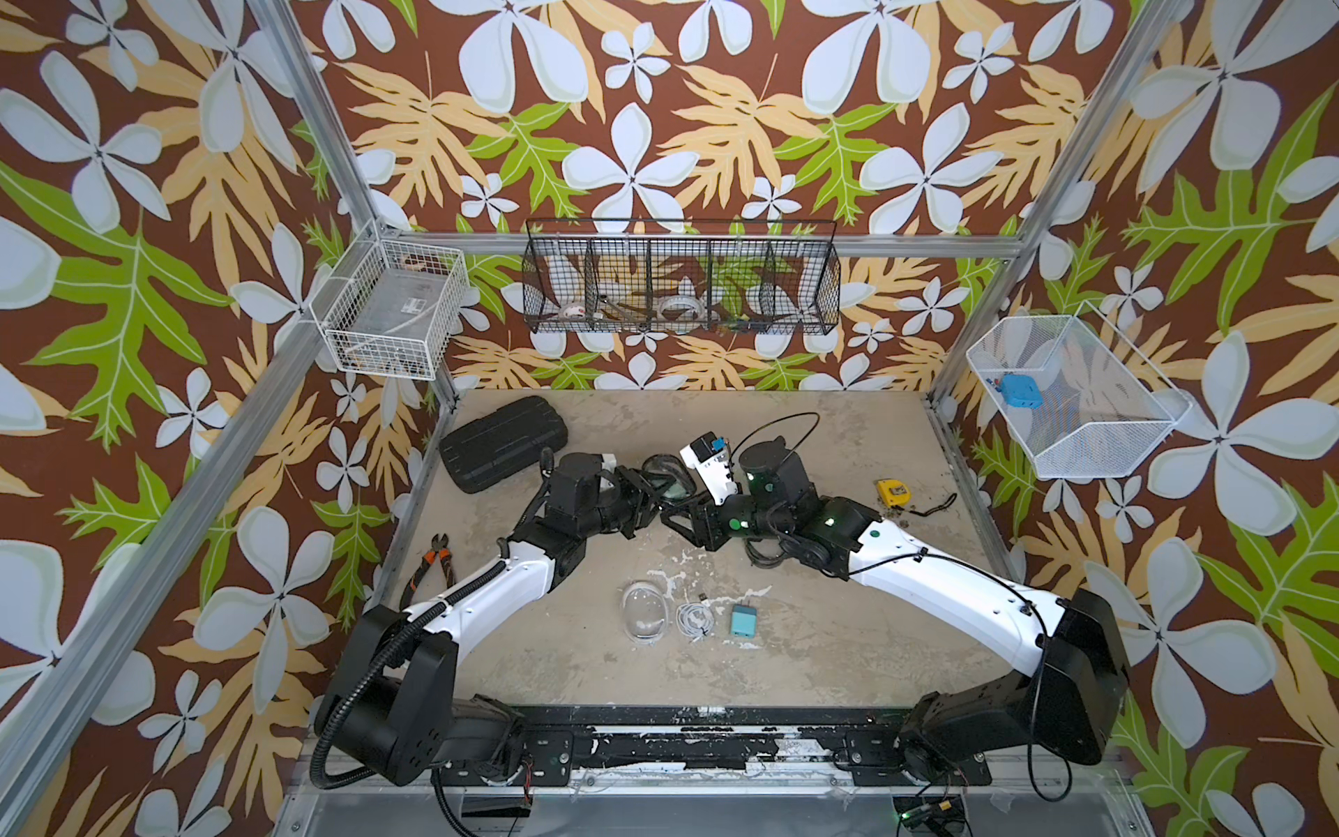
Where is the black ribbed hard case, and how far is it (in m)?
(530, 427), 1.098 m
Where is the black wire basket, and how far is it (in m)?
(592, 277), 0.985 m
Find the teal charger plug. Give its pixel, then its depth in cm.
(744, 620), 87.3 cm
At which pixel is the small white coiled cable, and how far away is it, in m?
(697, 620), 0.891 m
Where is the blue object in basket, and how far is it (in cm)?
(1017, 390), 87.2 cm
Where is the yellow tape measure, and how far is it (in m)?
(894, 494), 1.031 m
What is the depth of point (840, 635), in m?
0.878
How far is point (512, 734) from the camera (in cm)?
65.9
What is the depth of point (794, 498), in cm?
58.6
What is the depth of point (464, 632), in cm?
47.3
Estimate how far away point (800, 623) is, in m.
0.891
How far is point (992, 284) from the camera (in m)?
1.030
